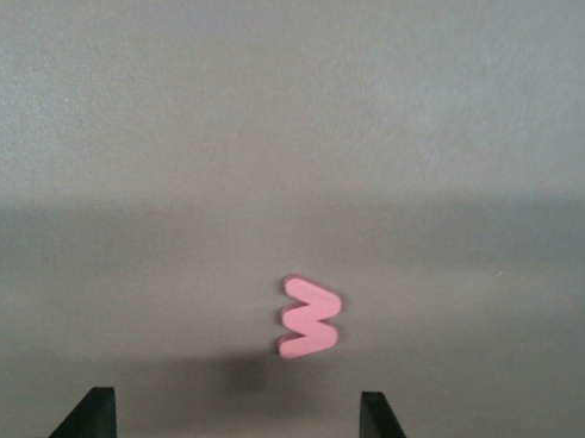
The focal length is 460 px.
<question>what is distance of the spot at (279, 413) to the camera
A: 20.5 centimetres
B: 14.0 centimetres</question>
<answer>A</answer>
<question>Tell me the distance between the camera and the spot at (386, 361).
A: 83.0 centimetres
B: 41.4 centimetres
C: 20.6 centimetres</question>
<answer>C</answer>
<question>From where this photo was taken, how far away is the spot at (445, 380)?
A: 36.9 centimetres
B: 64.9 centimetres
C: 21.0 centimetres</question>
<answer>C</answer>
<question>depth from camera for the spot at (215, 77)
A: 37.8 centimetres
B: 9.2 centimetres
C: 18.7 centimetres</question>
<answer>C</answer>
